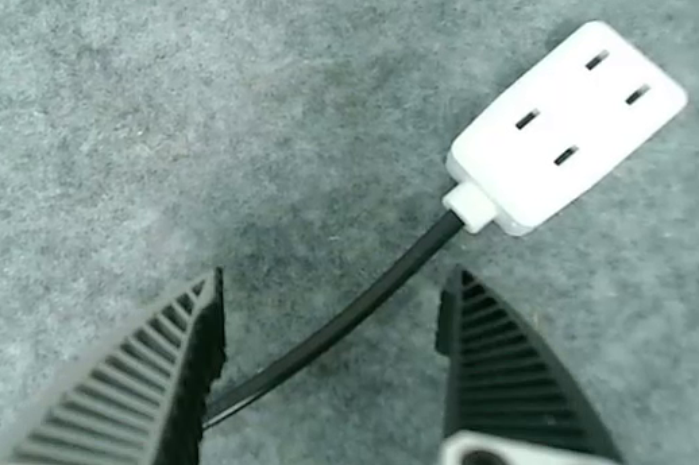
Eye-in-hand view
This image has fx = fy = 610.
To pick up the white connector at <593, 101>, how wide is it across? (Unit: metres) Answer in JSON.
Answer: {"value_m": 0.030}
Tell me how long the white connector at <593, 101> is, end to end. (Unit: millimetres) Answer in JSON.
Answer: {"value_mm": 57}
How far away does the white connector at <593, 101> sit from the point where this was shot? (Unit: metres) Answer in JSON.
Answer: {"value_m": 0.145}
